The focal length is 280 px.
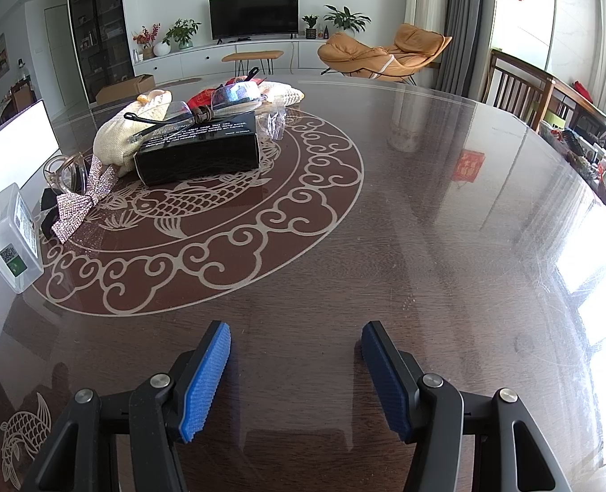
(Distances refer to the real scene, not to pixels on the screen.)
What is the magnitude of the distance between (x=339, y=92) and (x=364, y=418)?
43.5cm

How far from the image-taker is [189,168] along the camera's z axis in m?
0.201

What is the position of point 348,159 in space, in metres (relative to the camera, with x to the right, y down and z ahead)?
(0.041, -0.077, 0.234)

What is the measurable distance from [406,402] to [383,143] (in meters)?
0.250

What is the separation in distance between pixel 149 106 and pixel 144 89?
275.4 cm

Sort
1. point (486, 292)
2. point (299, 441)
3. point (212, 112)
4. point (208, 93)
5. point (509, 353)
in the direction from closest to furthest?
1. point (299, 441)
2. point (509, 353)
3. point (486, 292)
4. point (212, 112)
5. point (208, 93)

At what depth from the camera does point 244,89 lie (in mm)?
213

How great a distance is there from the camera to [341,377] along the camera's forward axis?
11.0 centimetres

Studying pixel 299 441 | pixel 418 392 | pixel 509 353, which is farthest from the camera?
pixel 509 353

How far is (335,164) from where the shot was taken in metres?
0.226

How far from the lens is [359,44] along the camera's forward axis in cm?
162.6

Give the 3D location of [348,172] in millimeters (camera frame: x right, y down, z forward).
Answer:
(37, -61, 218)

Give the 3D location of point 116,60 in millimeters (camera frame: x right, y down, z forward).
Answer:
(-2041, -2121, 2004)

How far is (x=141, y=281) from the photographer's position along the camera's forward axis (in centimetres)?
14.1

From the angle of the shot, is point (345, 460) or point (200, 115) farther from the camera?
point (200, 115)

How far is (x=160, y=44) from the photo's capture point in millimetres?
1972

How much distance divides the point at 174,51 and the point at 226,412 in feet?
10.406

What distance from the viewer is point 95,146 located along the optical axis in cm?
19.0

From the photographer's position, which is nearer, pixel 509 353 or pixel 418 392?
pixel 418 392

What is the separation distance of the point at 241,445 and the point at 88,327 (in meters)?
0.108

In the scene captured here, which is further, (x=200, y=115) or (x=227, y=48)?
(x=227, y=48)

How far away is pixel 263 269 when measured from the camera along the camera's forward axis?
0.491 feet
